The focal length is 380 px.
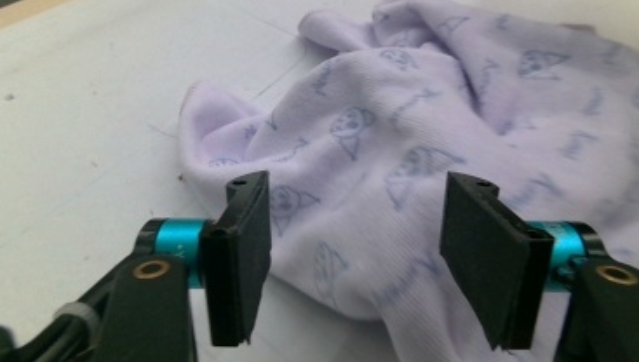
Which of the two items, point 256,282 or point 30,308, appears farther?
point 30,308

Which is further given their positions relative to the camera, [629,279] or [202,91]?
[202,91]

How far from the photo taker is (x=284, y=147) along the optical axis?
0.196m

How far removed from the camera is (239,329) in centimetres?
7.8

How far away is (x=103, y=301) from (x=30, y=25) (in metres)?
0.370

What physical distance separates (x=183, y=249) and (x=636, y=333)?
7.9cm

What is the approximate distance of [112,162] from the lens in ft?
0.768

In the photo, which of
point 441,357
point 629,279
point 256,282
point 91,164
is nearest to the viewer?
point 629,279

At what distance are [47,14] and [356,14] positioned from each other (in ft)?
0.913

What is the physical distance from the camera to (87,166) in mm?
232

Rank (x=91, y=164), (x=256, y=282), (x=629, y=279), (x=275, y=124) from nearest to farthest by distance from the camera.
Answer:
(x=629, y=279) < (x=256, y=282) < (x=275, y=124) < (x=91, y=164)

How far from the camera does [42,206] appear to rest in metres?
0.214

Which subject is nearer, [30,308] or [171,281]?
[171,281]

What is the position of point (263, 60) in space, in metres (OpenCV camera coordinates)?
(-0.044, -0.097, 0.302)

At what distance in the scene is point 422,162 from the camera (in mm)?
149

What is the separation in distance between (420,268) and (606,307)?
72mm

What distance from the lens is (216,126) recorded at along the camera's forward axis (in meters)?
0.234

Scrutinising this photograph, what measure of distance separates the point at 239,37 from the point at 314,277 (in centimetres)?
23.6

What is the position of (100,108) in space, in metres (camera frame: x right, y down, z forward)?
(-0.153, -0.051, 0.264)

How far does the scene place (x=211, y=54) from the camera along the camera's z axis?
30.6cm

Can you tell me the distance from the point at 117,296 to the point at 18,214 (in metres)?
0.201

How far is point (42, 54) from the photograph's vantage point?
301 mm

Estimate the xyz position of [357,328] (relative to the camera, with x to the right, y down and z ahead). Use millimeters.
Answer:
(18, 69, 178)
